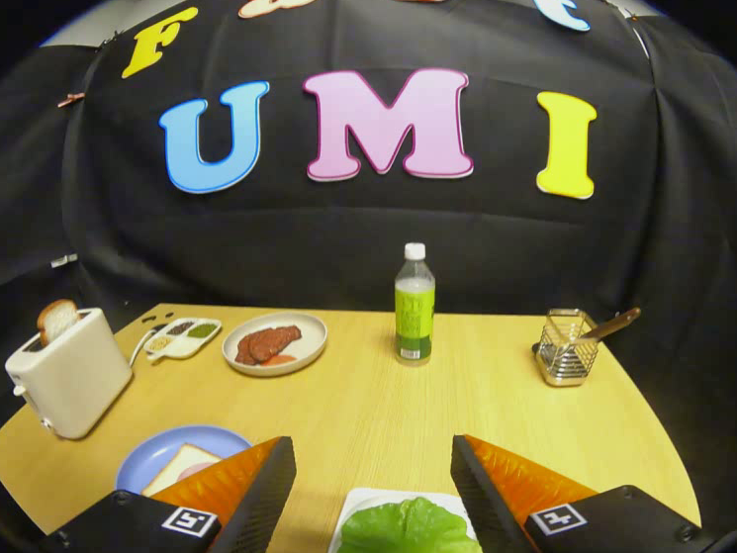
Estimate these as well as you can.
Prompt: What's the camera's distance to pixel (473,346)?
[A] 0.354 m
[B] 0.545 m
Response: [B] 0.545 m

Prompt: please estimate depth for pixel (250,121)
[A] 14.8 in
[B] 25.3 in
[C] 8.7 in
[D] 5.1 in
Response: [B] 25.3 in

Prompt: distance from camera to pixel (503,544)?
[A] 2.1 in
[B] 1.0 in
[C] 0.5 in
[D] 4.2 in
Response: [A] 2.1 in

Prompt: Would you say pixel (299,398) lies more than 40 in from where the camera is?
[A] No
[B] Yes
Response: [A] No

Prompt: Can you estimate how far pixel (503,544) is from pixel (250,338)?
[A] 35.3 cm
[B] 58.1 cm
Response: [B] 58.1 cm

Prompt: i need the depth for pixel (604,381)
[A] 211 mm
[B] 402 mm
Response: [B] 402 mm

